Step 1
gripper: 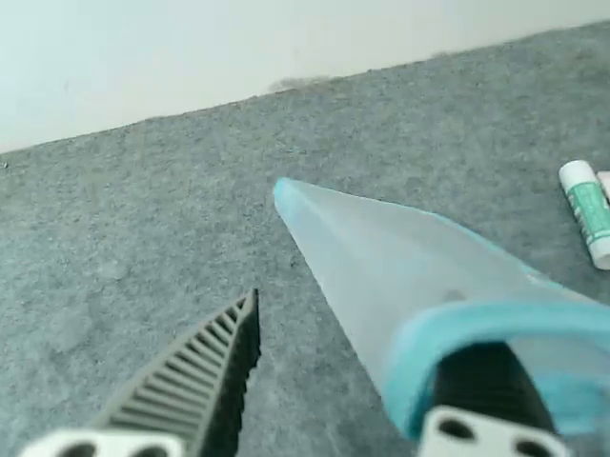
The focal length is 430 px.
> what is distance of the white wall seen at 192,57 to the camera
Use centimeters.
44.1 cm
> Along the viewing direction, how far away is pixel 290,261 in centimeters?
31.3 cm
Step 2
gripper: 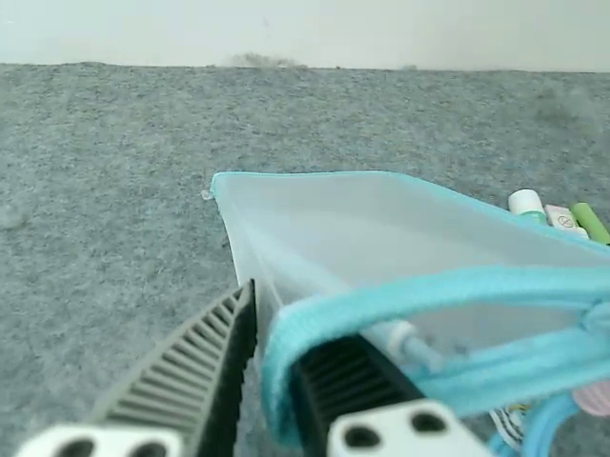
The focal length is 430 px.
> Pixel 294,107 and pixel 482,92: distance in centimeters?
20.4 cm
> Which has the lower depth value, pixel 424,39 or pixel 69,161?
pixel 69,161
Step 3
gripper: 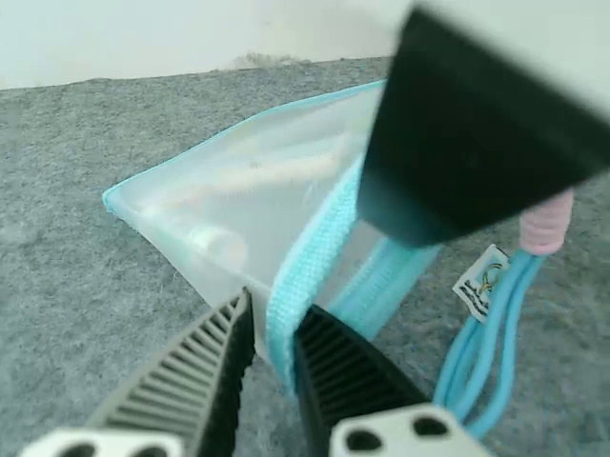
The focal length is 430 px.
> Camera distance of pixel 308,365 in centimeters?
10.0 cm
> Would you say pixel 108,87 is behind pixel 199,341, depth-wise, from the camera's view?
yes
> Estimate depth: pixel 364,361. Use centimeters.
9.8 cm
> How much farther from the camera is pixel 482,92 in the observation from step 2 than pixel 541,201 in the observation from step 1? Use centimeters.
15.3 cm
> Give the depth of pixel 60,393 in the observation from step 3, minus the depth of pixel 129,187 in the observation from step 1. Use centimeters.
-18.8 cm
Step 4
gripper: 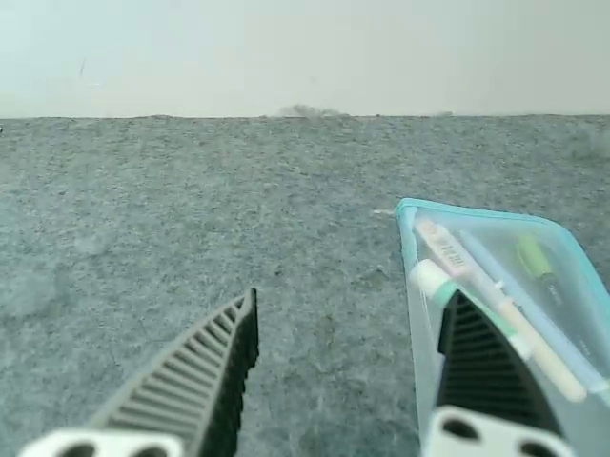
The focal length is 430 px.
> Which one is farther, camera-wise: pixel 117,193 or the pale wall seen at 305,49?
the pale wall seen at 305,49
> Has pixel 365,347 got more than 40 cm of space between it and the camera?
no
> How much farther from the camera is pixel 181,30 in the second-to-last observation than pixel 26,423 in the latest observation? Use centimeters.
19.5 cm
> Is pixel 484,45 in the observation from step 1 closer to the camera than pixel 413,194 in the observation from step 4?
no
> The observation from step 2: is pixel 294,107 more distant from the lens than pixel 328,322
yes
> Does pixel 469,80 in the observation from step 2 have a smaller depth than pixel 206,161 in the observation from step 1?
no
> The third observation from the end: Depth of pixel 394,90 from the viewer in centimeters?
44.6 cm
